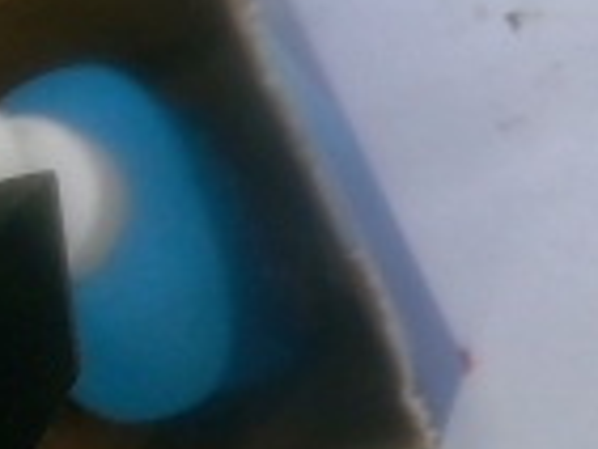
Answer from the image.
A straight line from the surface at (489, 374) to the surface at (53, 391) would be 11 inches long.
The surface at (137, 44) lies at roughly 12 inches from the camera.
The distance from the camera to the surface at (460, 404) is 14 inches.
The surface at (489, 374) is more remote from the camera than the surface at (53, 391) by 10 inches.
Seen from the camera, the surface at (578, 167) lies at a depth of 14 inches.
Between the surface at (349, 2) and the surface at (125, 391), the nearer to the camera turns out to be the surface at (125, 391).
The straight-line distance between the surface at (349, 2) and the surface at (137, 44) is 4 inches.
